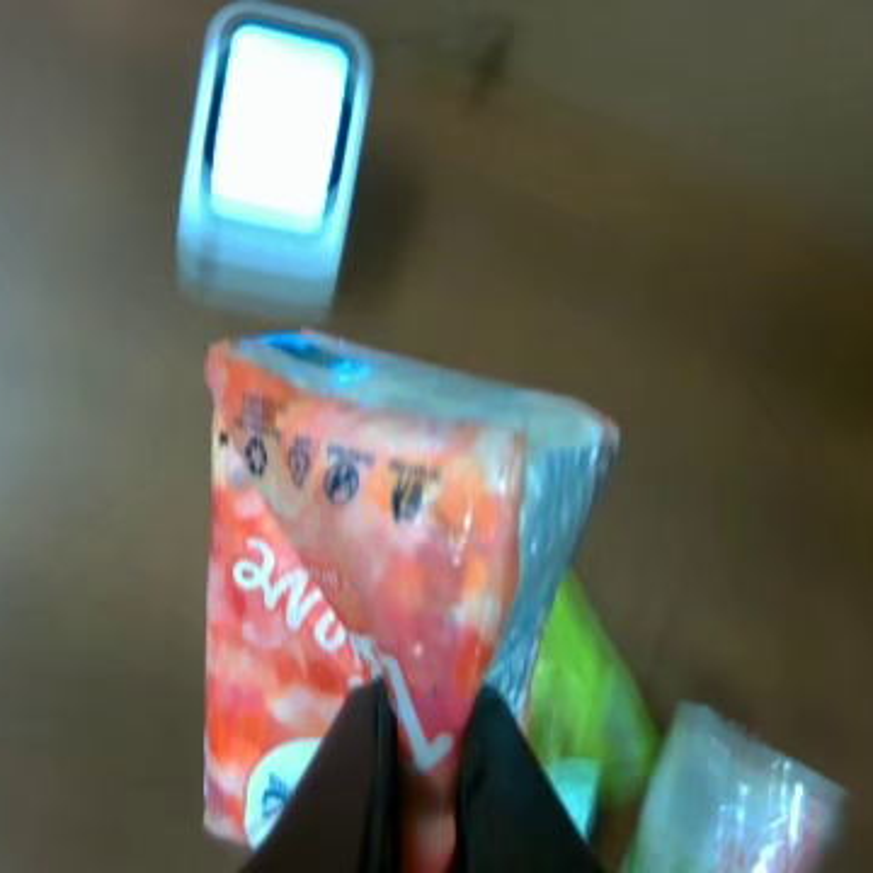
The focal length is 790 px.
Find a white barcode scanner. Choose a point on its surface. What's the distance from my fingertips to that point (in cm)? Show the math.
Where the fingertips would meet: pixel (427, 723), depth ≈ 9.5 cm
White barcode scanner: pixel (282, 95), depth ≈ 41.2 cm
Forward = object depth - fingertip depth = 41.2 - 9.5 = 31.7 cm
Right of the fingertips ≈ -7.7 cm
Down from the fingertips ≈ -21.3 cm
Straight-line distance = √(forward² + right² + down²) = √(31.7² + (-7.7)² + (-21.3)²) = 39.0 cm
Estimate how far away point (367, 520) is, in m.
0.086
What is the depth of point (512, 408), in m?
0.097
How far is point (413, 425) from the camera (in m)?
0.086
